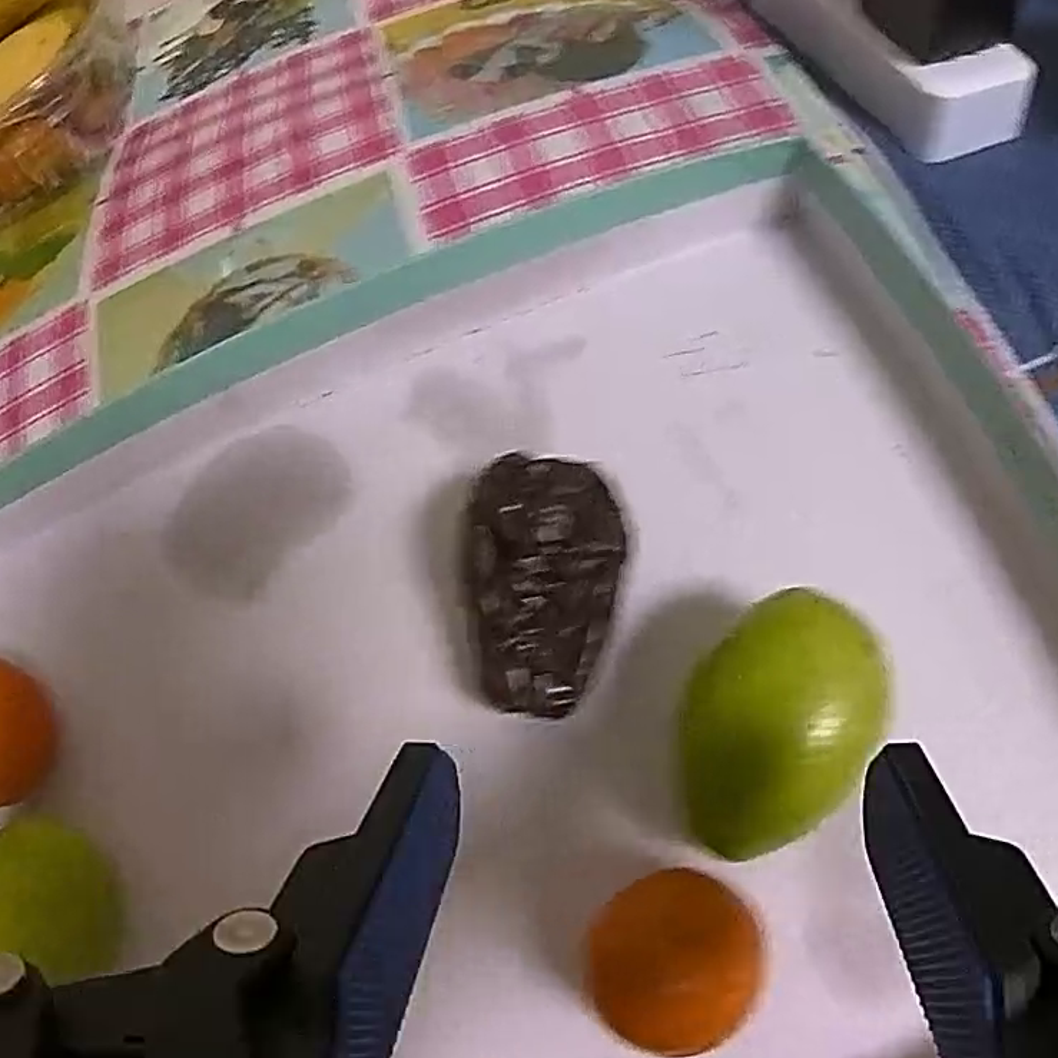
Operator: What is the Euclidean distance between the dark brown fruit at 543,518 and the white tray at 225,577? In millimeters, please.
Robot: approximately 96 mm
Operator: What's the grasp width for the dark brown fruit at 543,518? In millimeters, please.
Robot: approximately 30 mm
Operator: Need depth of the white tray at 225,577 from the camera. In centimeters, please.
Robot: approximately 20.6 cm
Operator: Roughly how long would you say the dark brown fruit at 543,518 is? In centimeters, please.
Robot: approximately 5.2 cm
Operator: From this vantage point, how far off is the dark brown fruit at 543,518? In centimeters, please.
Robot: approximately 17.1 cm
